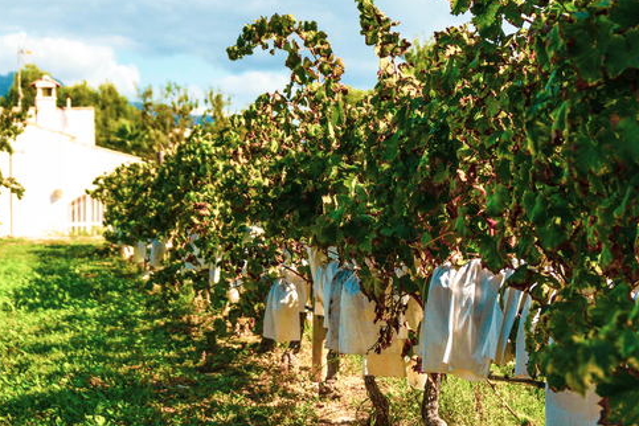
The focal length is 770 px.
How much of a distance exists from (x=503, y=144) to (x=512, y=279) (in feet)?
1.80

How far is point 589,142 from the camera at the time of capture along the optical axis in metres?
2.04

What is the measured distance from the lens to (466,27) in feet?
14.5

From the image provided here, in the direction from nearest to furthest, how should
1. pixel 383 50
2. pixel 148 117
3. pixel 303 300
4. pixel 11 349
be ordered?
pixel 383 50 → pixel 303 300 → pixel 11 349 → pixel 148 117

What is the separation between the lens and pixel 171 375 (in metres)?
8.01

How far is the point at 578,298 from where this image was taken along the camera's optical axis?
2518 millimetres

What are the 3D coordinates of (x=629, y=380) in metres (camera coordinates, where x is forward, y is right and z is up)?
(1.64, 0.67, -0.36)

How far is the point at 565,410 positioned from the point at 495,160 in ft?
4.40

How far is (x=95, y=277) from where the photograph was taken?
50.9 ft

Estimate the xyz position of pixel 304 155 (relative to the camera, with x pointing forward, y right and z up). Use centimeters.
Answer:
(569, -11, 42)

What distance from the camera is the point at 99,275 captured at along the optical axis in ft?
51.9

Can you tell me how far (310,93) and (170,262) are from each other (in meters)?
5.16

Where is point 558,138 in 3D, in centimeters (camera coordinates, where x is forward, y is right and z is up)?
(228, 71, 22)

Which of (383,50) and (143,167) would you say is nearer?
(383,50)

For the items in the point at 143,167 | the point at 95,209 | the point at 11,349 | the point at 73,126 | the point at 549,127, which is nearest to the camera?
the point at 549,127

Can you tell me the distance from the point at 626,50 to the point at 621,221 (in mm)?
661

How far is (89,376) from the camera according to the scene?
25.6 ft

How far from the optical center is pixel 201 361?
8644 mm

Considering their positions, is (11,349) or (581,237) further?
(11,349)

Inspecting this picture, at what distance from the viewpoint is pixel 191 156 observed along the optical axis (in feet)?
31.7

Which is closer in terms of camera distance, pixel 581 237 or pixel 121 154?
pixel 581 237

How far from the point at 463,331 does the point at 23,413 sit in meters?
4.32

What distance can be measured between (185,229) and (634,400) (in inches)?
341
